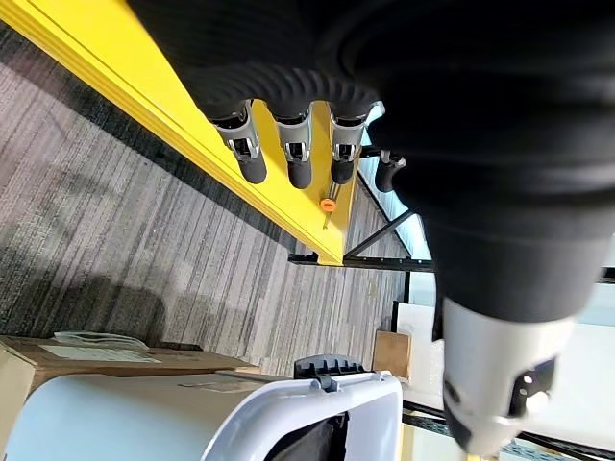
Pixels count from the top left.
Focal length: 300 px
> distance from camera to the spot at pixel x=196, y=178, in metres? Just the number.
0.601
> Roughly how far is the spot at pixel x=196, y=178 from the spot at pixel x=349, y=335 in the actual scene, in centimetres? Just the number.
88.1
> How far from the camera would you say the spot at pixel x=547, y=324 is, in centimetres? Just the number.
5.7
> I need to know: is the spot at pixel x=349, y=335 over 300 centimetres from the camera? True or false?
False.
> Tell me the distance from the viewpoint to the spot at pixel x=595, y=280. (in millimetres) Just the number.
54
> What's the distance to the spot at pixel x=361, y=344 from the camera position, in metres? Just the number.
1.336
